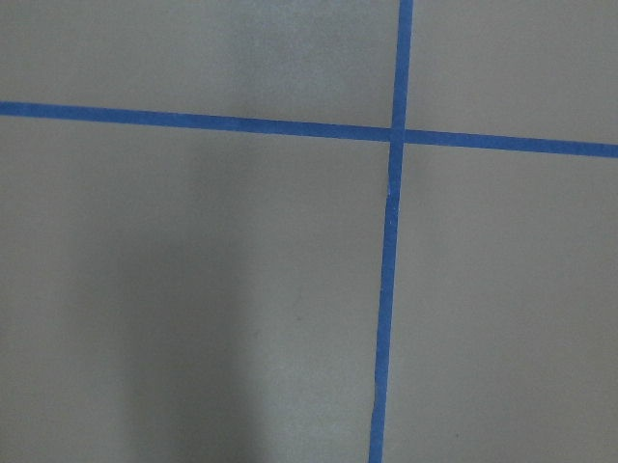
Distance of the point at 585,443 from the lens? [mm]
341 mm from the camera.
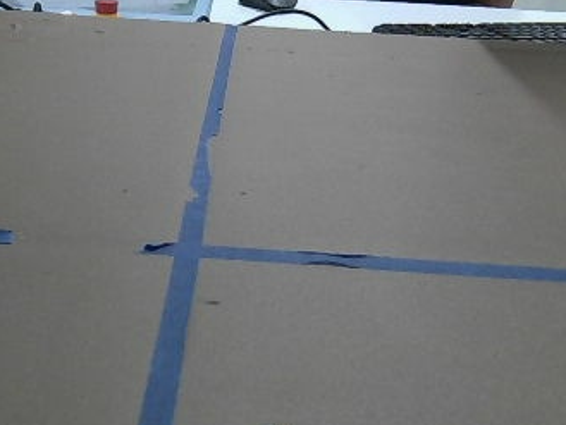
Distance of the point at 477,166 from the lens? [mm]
429 mm from the camera.
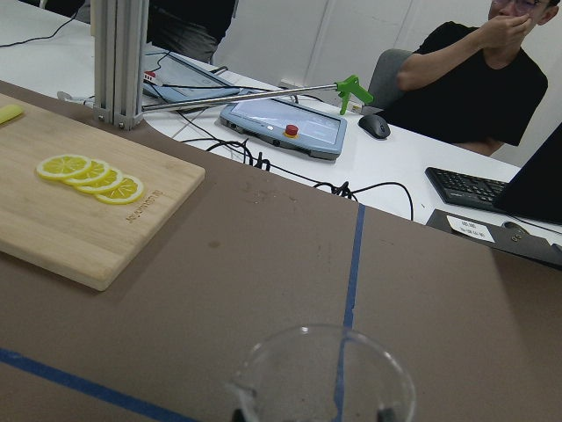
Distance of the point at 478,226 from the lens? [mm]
739 mm from the camera.
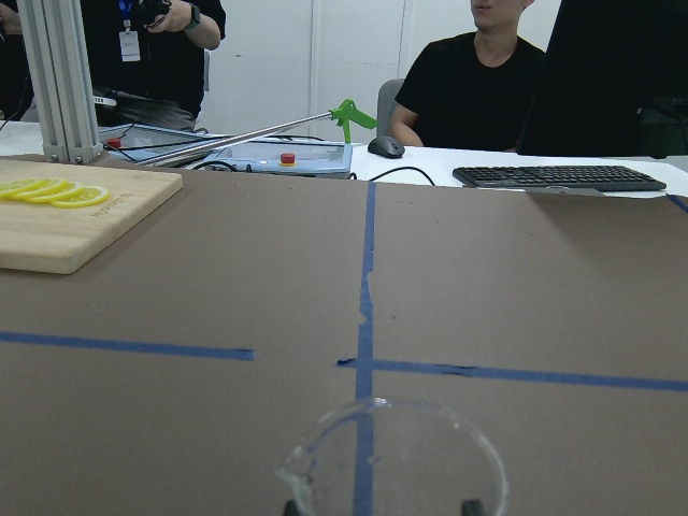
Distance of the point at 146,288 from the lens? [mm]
387 mm from the camera.
